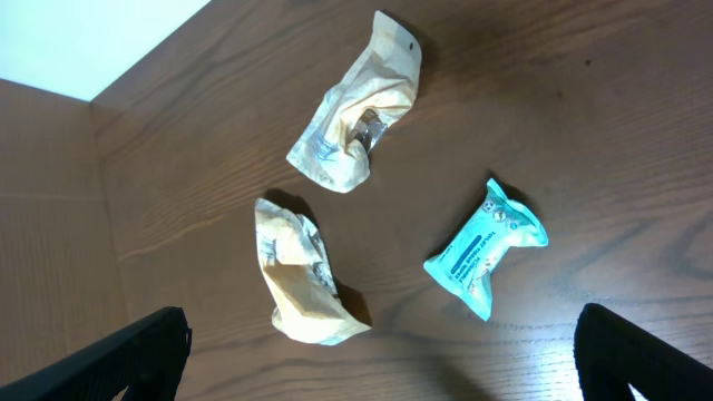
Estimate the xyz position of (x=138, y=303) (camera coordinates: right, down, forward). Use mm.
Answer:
(-401, 187, 654)

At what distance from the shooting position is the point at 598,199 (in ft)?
1.148

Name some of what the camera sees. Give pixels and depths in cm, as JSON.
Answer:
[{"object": "teal packet", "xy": [486, 250], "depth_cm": 35.0}]

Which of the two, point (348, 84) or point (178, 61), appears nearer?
point (348, 84)

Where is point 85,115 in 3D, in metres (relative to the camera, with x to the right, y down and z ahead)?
(-0.559, -0.175, 0.731)

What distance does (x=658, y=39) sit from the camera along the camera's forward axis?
1.094ft

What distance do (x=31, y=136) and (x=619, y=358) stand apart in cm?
86.5

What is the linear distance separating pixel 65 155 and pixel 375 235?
2.068 ft

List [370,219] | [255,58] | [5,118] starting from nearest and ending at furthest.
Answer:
[370,219]
[255,58]
[5,118]

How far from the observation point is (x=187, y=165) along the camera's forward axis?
609mm

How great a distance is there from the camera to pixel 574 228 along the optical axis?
358 mm

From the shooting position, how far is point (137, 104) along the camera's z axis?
67.5 centimetres

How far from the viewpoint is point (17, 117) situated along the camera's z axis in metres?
0.631

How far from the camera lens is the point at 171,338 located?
0.087 meters

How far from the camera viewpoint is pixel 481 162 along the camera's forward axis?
399 mm

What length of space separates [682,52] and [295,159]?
42.3 cm

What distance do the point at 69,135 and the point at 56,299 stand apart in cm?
31.3

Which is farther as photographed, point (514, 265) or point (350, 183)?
point (350, 183)
